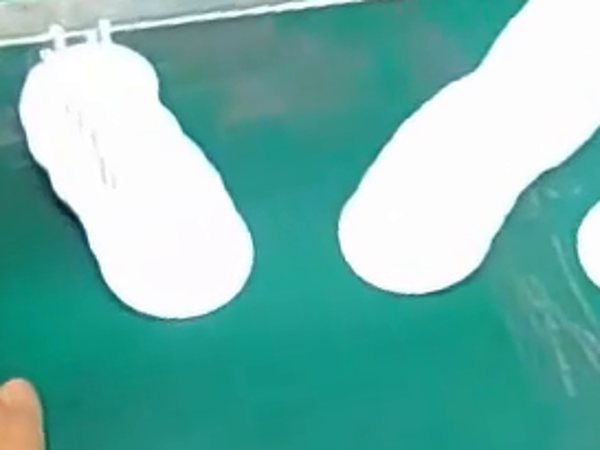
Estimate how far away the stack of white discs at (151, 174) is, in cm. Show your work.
Opposite edges: (54, 34), (214, 311)
Physical size ≈ 14.9 cm
Size in the image = √((214 − 54)² + (311 − 34)²) = 320 px
Focal length ≈ 1240 px
Distance from the camera = focal length × physical size / size in the image = 1240 × 14.9 / 320 = 57.7 cm
